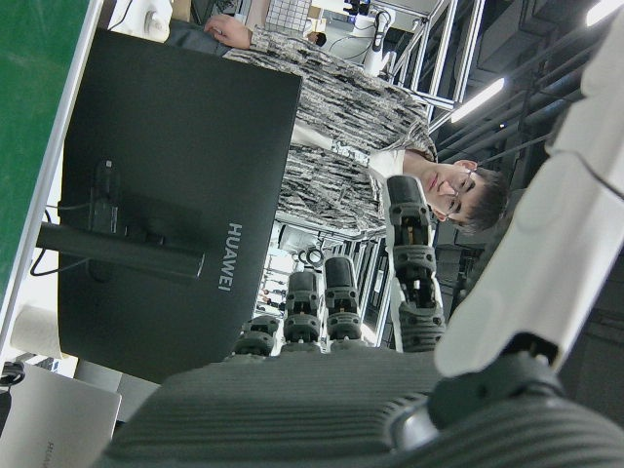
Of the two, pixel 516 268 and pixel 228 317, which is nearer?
pixel 516 268

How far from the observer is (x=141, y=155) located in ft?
2.085

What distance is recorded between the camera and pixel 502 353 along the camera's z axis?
8.1 cm

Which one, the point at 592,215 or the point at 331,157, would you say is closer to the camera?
the point at 592,215

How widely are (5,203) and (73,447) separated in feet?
2.023

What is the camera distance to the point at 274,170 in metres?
0.615

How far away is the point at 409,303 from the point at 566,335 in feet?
0.367

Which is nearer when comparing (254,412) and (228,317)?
(254,412)

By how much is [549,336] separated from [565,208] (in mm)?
23

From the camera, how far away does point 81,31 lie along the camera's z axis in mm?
284

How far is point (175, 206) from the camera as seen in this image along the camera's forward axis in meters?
0.646

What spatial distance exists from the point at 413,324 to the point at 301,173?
1462mm

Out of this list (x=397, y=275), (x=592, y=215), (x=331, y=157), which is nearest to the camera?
(x=592, y=215)

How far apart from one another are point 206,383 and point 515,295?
67mm

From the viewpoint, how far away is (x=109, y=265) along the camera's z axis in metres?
0.683

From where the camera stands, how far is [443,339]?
90 mm

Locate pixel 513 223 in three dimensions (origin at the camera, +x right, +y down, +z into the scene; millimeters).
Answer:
(39, -3, 87)

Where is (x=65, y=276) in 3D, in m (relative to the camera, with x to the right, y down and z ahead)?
(-0.382, 0.060, 0.697)

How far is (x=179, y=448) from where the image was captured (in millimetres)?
87

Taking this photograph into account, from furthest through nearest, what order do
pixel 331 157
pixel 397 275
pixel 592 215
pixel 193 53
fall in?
pixel 331 157 > pixel 193 53 > pixel 397 275 > pixel 592 215

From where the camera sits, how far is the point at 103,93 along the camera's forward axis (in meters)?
0.620

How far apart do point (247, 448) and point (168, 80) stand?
1.992 ft

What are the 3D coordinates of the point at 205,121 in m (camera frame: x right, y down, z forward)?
(-0.146, -0.157, 0.613)
